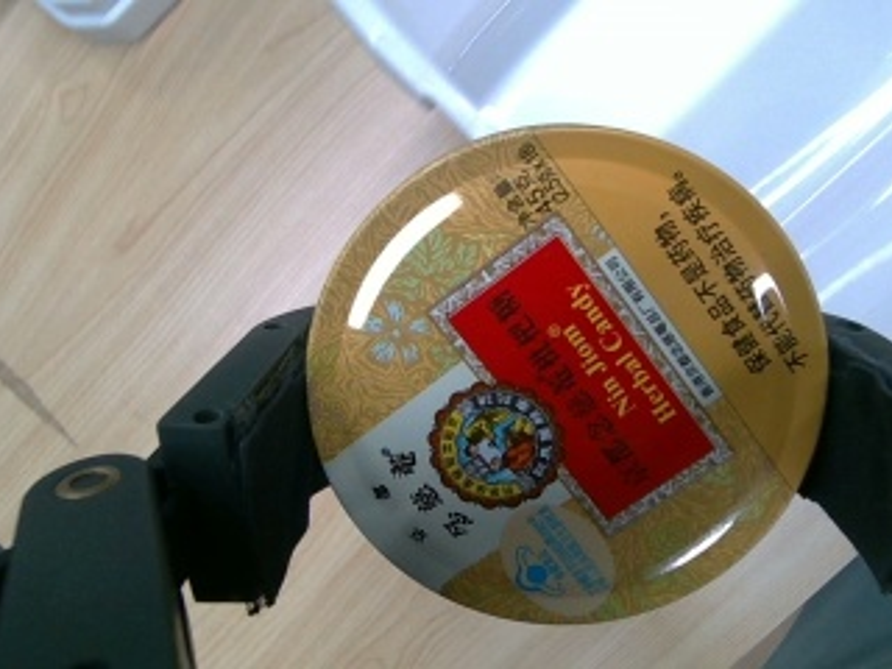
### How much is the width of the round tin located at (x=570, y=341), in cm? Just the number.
6.1

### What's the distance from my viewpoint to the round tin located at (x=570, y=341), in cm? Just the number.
6.9

